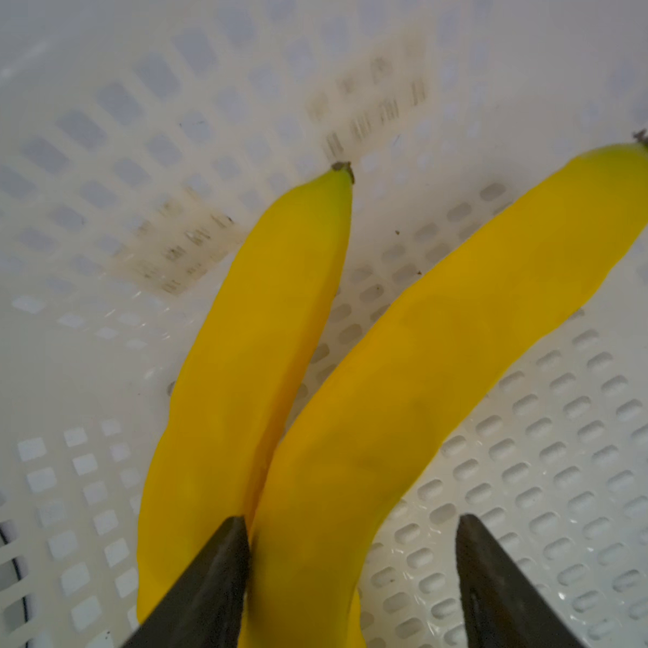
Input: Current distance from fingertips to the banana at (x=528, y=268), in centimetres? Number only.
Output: 7.7
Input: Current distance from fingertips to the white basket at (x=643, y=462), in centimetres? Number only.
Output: 11.7
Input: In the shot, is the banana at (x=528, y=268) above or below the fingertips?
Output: above
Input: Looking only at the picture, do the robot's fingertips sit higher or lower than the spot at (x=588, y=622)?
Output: higher
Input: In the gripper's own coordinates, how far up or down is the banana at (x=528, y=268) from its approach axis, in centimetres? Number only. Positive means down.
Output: -6.1
